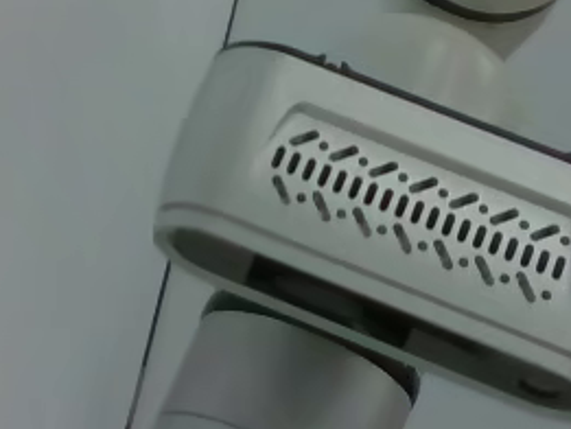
How far is the surface at x=66, y=31 from me, looking through this camera, in millimeters? Format: JSON
Answer:
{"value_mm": 775}
What is the Euclidean distance between the surface at x=36, y=423 and the surface at x=84, y=47, in millimeters? Format: JSON
Answer:
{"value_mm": 238}
what is distance of the surface at x=134, y=101 to the camera
(Unit: millimeters) Format: JSON
Answer:
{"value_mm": 863}
How far off is the surface at x=134, y=101 from the surface at x=127, y=154, in millimeters? Format: JSON
Answer:
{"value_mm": 35}
If I'm looking through this camera, how far away is the surface at x=127, y=154, in millimeters? Format: JSON
Answer:
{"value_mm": 870}
Where along the depth axis is the surface at x=84, y=47, counting from the camera, in millimeters? Format: JSON
Answer:
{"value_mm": 796}
